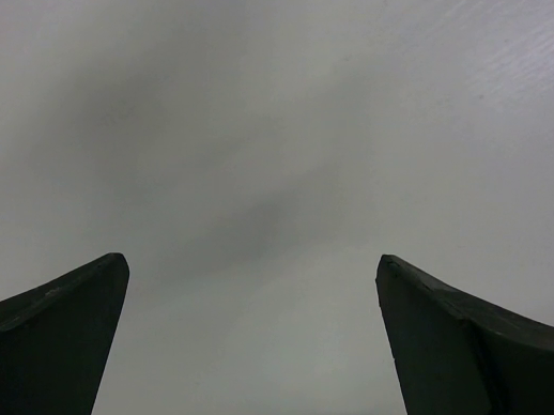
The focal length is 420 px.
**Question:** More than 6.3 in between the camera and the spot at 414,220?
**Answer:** Yes

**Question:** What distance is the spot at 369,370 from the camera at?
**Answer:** 12.5 in

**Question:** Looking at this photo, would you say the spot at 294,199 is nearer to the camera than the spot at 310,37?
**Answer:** No

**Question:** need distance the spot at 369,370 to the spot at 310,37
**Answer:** 9.6 in

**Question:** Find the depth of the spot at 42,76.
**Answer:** 8.3 in

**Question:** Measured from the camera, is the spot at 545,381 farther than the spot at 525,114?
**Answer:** No

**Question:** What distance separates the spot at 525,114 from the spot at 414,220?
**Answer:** 3.1 in

